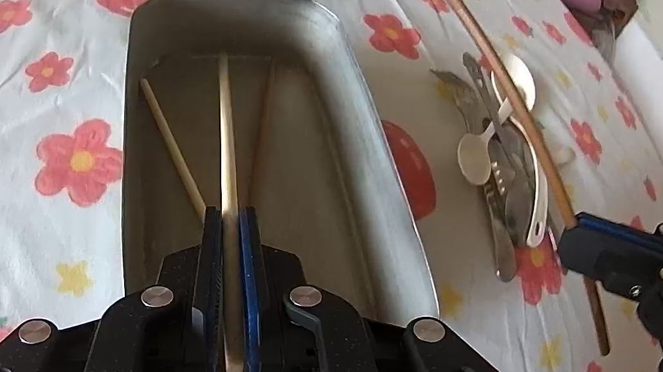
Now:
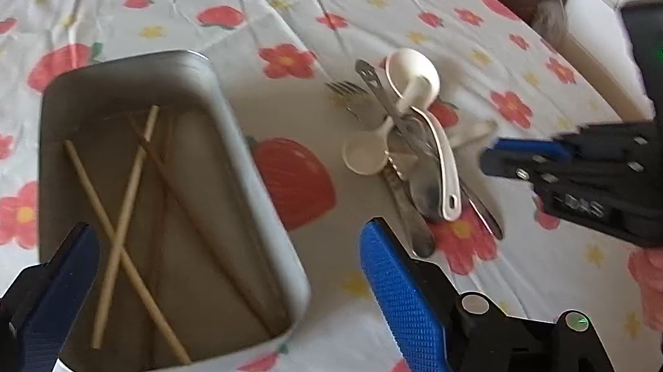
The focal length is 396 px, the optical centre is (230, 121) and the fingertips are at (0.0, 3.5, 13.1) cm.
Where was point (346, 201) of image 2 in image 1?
[446, 207]
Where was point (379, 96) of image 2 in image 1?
[484, 98]
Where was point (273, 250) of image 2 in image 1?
[382, 252]
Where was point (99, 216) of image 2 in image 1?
[184, 179]
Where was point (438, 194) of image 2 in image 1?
[525, 217]
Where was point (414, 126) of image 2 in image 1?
[511, 138]
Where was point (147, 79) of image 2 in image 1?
[253, 22]
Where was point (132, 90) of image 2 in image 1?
[233, 30]
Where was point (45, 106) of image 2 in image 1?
[134, 31]
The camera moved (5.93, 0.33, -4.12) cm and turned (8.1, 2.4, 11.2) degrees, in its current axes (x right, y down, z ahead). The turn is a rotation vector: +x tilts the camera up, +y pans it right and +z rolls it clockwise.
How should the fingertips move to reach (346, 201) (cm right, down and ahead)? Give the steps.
In image 1: (446, 207)
Lens distortion: too large to triangulate
Depth ≈ 26.1 cm
Right of the camera ≈ 8.0 cm
Down from the camera ≈ 5.5 cm
Offset = (right, down, depth) − fingertips = (8.0, 5.5, 26.1) − (0.0, 3.5, 13.1) = (8.0, 2.0, 13.0) cm
Between the fingers? no
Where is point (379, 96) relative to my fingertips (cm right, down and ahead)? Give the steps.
In image 1: (484, 98)
Lens distortion: too large to triangulate
Depth ≈ 31.6 cm
Right of the camera ≈ 12.5 cm
Down from the camera ≈ -2.1 cm
Offset = (right, down, depth) − fingertips = (12.5, -2.1, 31.6) − (0.0, 3.5, 13.1) = (12.5, -5.6, 18.5) cm
Between the fingers? no
